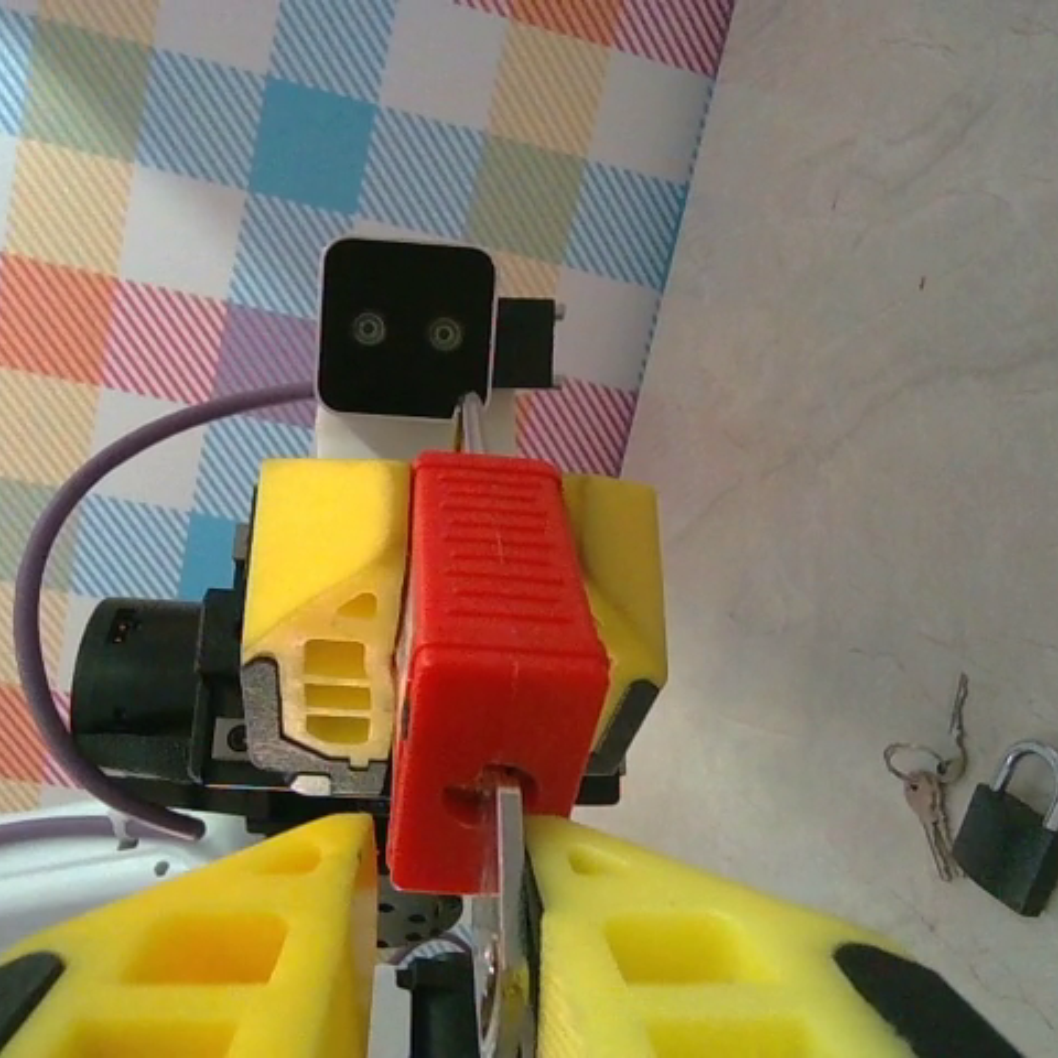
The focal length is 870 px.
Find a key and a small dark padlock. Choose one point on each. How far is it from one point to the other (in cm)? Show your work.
Key: at (920, 783), depth ≈ 32.3 cm
Small dark padlock: at (1008, 847), depth ≈ 27.3 cm
Gap across the image ≈ 0.6 cm
Depth gap = 32.3 − 27.3 = 5.0 cm
Straight-line distance = √(gap across the image² + depth gap²) = √(0.6² + 5.0²) = 5.0 cm
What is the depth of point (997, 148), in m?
0.350
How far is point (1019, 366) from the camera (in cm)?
31.8
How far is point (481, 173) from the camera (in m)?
0.699
